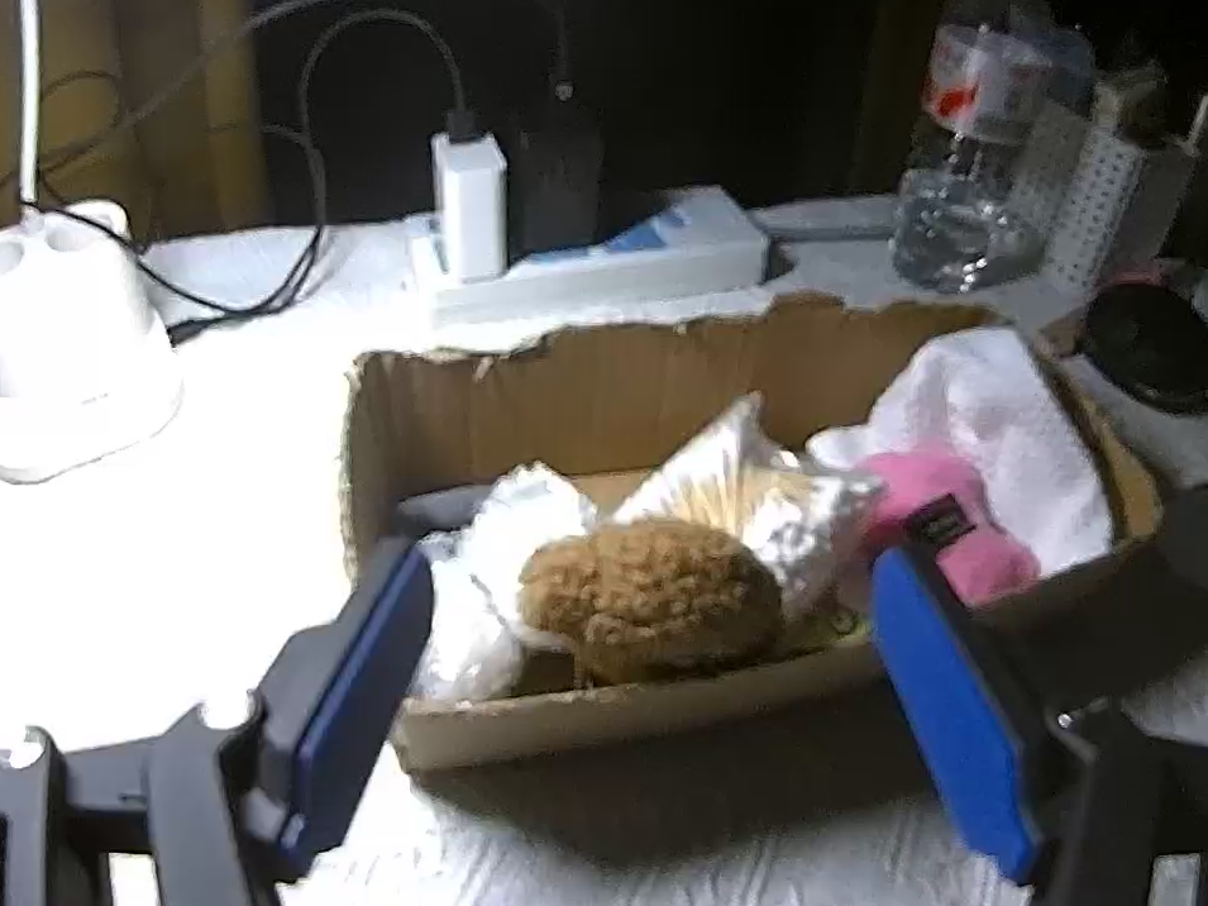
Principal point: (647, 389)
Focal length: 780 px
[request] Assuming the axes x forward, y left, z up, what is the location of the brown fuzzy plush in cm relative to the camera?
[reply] (16.2, -0.1, -5.2)
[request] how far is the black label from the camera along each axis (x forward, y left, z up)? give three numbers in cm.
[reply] (24.4, -10.1, -5.6)
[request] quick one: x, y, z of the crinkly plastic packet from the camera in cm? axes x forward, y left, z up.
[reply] (23.4, -3.4, -4.3)
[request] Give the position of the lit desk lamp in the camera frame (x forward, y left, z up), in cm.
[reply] (27.5, 25.8, 0.2)
